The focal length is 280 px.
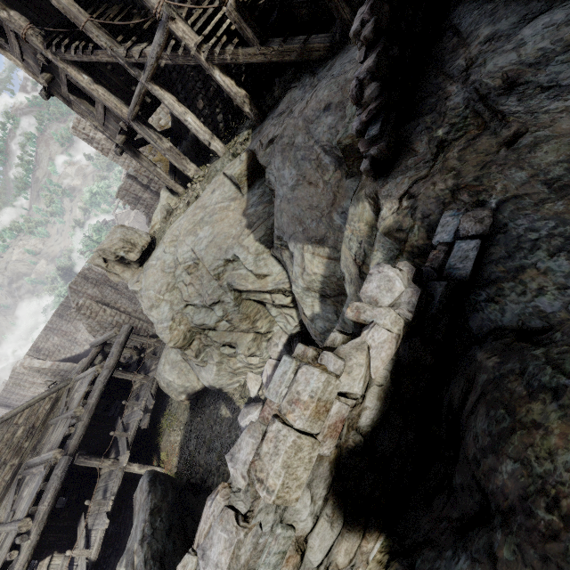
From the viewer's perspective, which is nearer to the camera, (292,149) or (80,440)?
(292,149)

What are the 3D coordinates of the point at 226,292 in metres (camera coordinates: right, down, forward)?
(-1.77, 0.23, 8.66)

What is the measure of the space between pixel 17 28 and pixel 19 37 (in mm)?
887

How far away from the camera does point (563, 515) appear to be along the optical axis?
86cm

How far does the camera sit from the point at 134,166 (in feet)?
81.1

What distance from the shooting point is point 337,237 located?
14.5 feet

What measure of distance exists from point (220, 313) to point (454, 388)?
27.2ft

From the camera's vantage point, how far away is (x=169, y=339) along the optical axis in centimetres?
1066

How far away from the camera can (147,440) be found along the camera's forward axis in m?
16.5

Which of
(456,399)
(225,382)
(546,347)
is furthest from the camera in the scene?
(225,382)

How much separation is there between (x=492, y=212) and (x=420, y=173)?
76 centimetres

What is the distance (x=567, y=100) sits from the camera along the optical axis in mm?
1590

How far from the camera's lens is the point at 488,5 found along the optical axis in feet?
8.47

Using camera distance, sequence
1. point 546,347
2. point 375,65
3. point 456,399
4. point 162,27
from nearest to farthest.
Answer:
point 546,347
point 456,399
point 375,65
point 162,27

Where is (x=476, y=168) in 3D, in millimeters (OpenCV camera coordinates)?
(1206, -734, 1800)

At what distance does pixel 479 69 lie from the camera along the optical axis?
89.2 inches

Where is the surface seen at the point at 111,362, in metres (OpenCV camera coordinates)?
(-9.36, 4.21, 15.40)

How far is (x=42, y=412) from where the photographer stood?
14.2m

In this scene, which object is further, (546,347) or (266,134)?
(266,134)

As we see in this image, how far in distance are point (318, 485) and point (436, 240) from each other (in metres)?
1.44

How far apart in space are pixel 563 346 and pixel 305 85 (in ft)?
23.7

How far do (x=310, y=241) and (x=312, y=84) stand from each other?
3.78 m

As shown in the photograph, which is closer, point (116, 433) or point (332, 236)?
point (332, 236)
